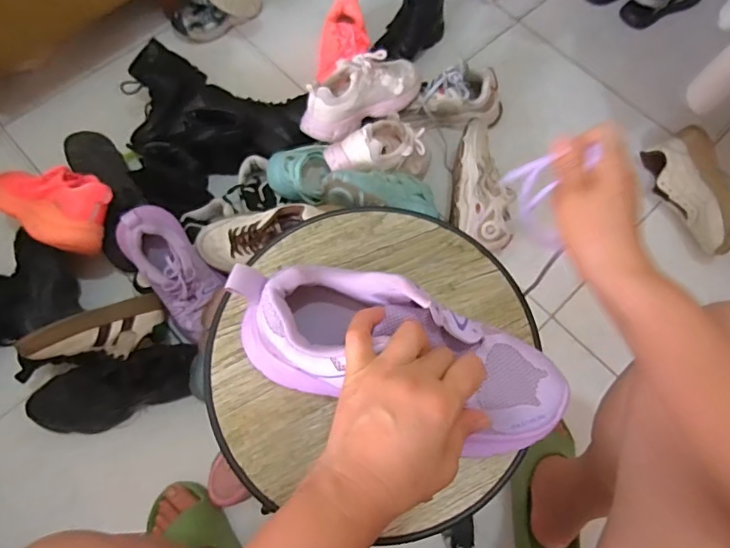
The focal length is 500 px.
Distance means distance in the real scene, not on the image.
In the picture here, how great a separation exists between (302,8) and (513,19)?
1.561 feet

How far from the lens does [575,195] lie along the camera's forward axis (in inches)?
13.91

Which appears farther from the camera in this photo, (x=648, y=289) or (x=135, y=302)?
(x=135, y=302)

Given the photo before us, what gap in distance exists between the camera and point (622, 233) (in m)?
0.338

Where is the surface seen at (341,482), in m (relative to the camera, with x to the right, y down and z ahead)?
(-0.013, 0.121, 0.290)

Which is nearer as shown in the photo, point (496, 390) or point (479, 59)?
point (496, 390)

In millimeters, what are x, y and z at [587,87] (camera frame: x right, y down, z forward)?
(453, -379, 1003)

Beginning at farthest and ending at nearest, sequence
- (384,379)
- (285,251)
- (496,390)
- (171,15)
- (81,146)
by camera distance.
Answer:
(171,15) > (81,146) > (285,251) > (496,390) > (384,379)

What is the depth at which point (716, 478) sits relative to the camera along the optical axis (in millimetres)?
316

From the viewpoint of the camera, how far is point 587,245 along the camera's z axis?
0.345 meters

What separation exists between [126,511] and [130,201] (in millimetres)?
489

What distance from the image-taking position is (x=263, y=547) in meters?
0.274

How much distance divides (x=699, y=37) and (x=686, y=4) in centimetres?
24.3

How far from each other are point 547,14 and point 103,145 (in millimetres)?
1024

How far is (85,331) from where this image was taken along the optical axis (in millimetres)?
707

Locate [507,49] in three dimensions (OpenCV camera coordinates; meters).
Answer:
(0.296, -0.465, 1.030)

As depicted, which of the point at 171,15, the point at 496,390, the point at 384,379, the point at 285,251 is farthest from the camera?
the point at 171,15

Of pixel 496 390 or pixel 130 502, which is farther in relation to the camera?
pixel 130 502

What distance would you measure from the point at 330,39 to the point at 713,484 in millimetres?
911

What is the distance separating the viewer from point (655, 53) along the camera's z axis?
95.3 centimetres

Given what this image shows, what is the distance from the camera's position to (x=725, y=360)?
1.010ft

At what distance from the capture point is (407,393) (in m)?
0.303

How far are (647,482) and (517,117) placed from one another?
31.76 inches
